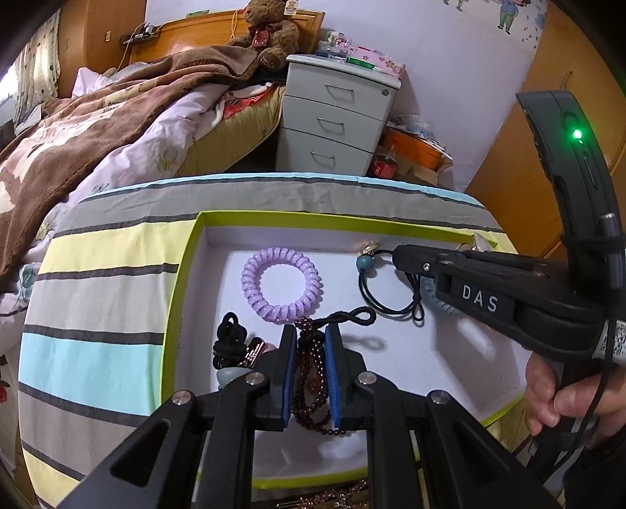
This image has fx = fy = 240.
> How far off is point (262, 363) from whoever took this picture?
1) 0.088 meters
2) 0.058 meters
1)
> Depth estimate for point (160, 256), please.
1) 0.152 meters
2) 0.080 meters
3) 0.042 meters
4) 0.022 meters
1)
> Determine whether point (349, 204) or point (314, 246) is closer to the camera.
1) point (314, 246)
2) point (349, 204)
1)
